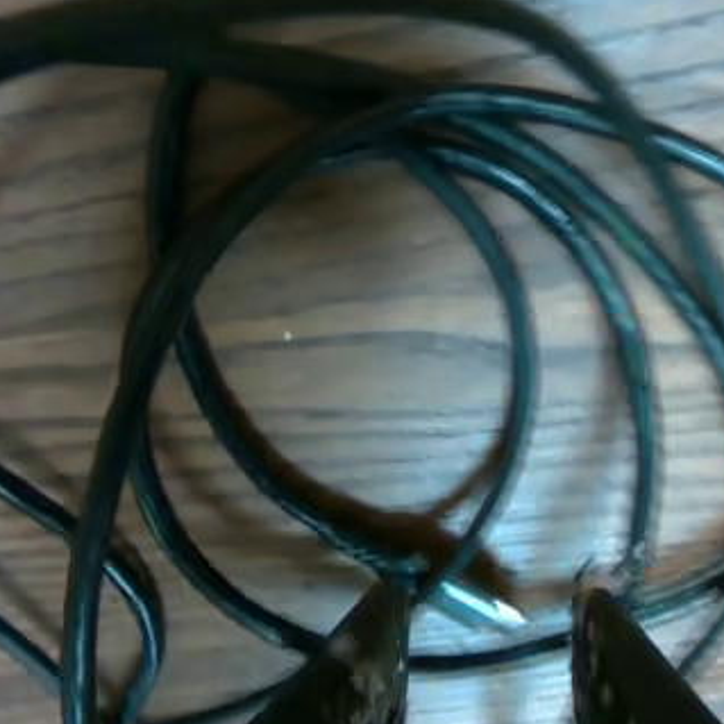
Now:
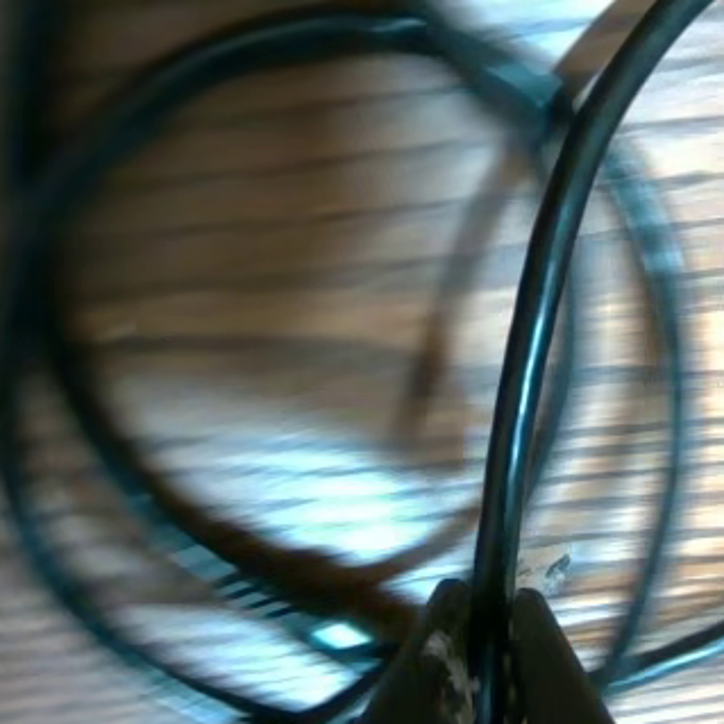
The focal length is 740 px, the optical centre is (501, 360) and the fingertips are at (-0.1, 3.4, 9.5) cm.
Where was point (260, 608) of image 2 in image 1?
[353, 555]
